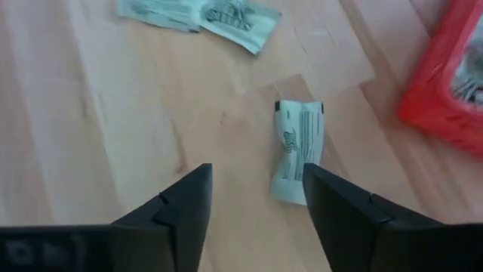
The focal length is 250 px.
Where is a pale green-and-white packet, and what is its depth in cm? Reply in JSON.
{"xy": [299, 116], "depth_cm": 14.9}
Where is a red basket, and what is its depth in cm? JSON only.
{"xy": [447, 117], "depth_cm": 10.9}
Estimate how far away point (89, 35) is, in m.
0.17
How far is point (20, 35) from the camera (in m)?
0.17
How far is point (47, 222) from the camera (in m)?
0.15
